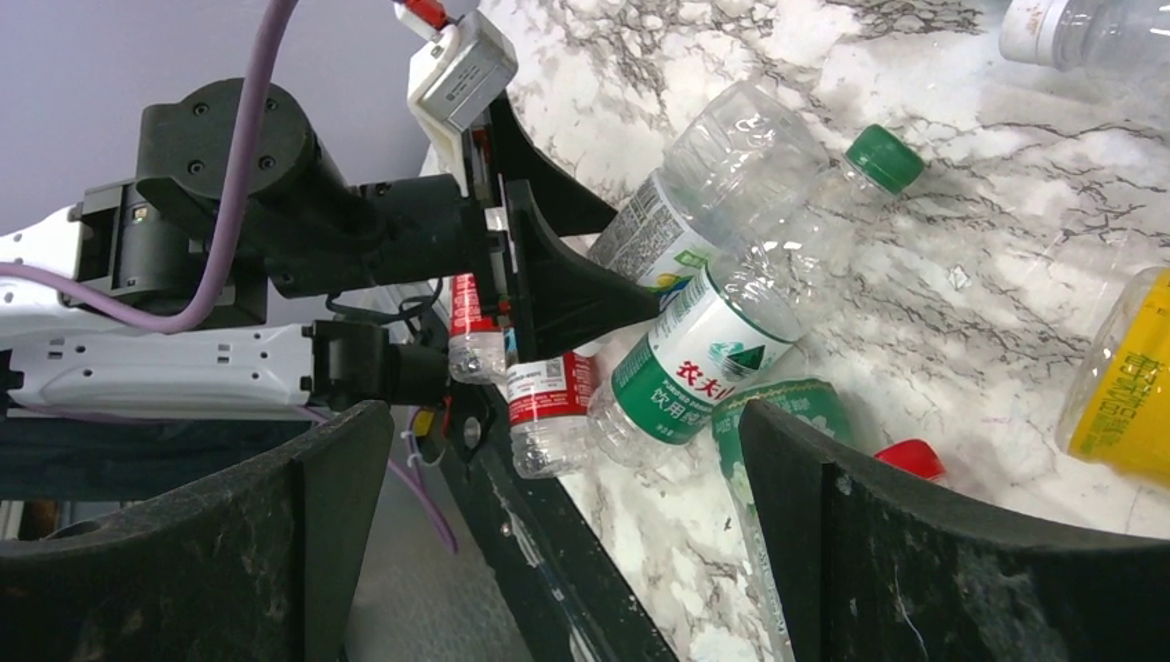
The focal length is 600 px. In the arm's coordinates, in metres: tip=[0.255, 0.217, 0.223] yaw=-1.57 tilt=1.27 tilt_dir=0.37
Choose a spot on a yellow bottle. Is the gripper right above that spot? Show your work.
Yellow bottle: at (1115, 414)
Spot straight below the gripper: (908, 433)
Offset right in the image: about 0.086 m
Offset up in the image: about 0.000 m
Image right, in the arm's axes = (cos(yaw), sin(yaw)) = (cos(-1.57), sin(-1.57)) = (0.001, -1.000)
Image up, in the arm's axes = (-sin(yaw), cos(yaw)) = (1.000, 0.001)
Move = offset right * image right + offset up * image up = 0.086 * (0.001, -1.000) + 0.000 * (1.000, 0.001) = (0.000, -0.086) m
Goal = tip + move = (0.255, 0.217) + (0.000, -0.086) = (0.255, 0.131) m
Length of the move = sqrt(0.000^2 + (-0.086)^2) = 0.086 m
Lined up (within 0.02 m)? 0.086 >= 0.02, so no
